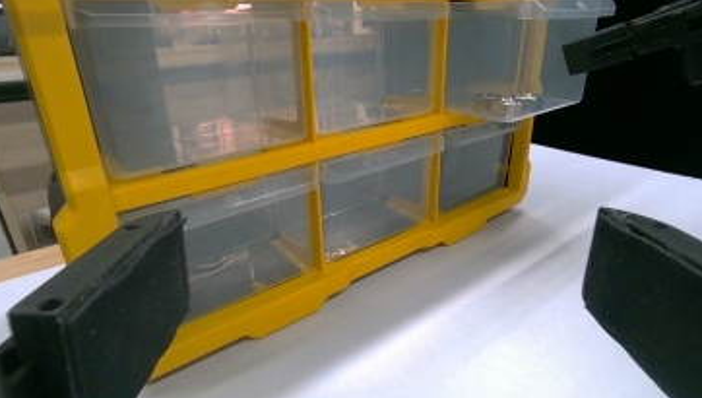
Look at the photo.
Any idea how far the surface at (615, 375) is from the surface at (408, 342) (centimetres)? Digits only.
11.9
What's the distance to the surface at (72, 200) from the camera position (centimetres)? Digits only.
18.2
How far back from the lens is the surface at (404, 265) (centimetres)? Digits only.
35.6
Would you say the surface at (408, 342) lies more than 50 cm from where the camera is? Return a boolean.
false
